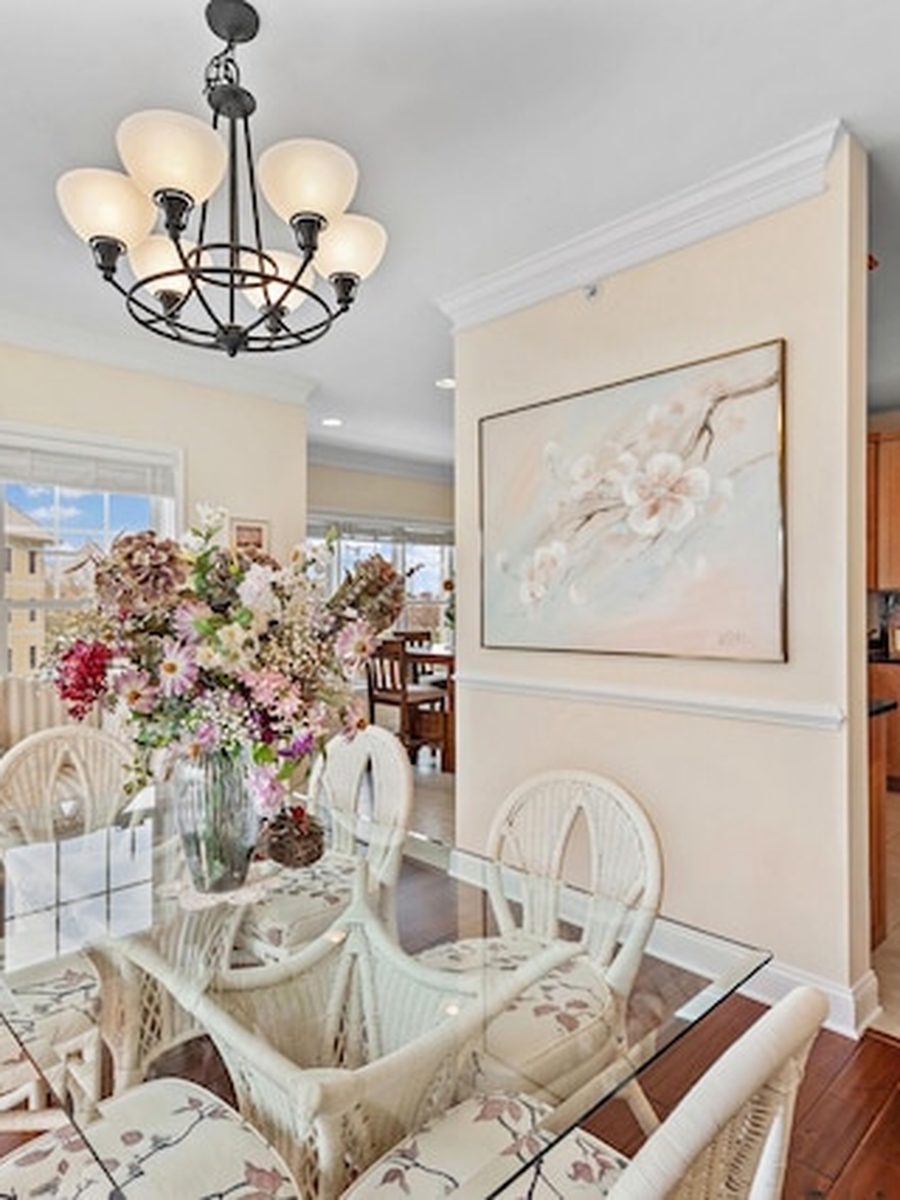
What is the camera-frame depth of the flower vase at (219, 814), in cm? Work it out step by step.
Edge pixels: (202, 753), (232, 891)
Real size parallel to the image plane ~ 32.0 cm
Apparent size = sqrt((232 - 202)**2 + (891 - 753)**2) = 141 px
Focal length ~ 740 px
Distance from the camera = focal length * real size / apparent size = 740 * 32.0 / 141 = 167.9 cm
